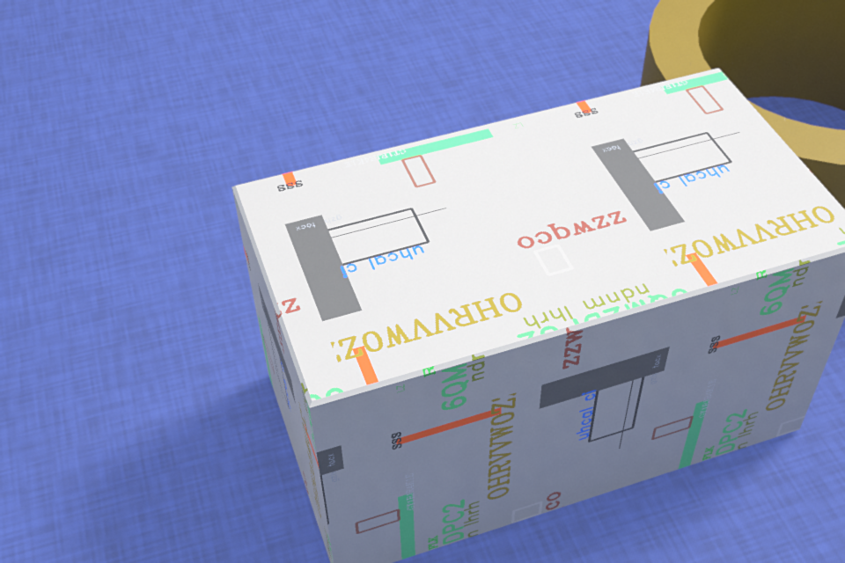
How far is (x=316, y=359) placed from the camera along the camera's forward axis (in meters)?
0.216

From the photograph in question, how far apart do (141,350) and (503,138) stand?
0.396 ft

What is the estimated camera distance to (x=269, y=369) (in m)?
0.291

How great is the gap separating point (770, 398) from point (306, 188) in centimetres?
12.2

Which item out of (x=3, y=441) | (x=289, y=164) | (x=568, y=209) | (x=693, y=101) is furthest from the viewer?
(x=289, y=164)

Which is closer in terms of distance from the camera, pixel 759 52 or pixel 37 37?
pixel 759 52

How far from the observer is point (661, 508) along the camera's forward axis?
0.272 metres

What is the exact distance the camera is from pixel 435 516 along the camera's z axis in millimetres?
254

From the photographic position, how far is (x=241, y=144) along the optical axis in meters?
0.368

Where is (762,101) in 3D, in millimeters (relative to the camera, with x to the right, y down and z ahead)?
(116, -61, 378)

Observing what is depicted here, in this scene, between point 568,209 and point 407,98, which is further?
point 407,98

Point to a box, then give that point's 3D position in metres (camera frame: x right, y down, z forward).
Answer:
(540, 310), at (0.024, 0.006, 0.224)

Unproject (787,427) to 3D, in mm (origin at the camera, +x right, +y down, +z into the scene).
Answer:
(93, 37, 283)

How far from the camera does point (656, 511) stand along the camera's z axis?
272 millimetres

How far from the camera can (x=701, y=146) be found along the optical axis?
257 mm

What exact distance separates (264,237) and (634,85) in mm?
190

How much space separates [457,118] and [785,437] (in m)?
0.154

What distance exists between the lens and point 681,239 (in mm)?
237
